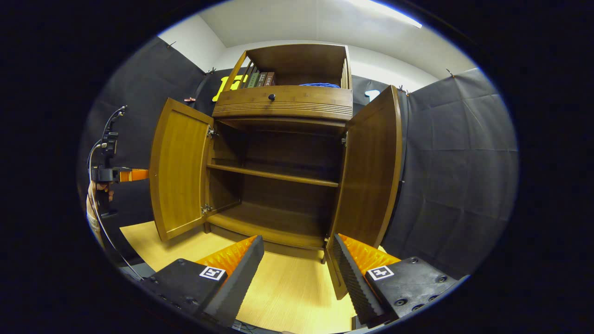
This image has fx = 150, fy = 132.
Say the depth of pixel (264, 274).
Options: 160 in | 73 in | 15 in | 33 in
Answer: 15 in
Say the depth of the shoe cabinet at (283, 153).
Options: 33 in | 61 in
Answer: 33 in
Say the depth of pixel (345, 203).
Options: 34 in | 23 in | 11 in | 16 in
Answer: 16 in
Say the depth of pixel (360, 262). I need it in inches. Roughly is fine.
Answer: 3 in
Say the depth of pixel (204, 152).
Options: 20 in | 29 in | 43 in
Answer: 20 in
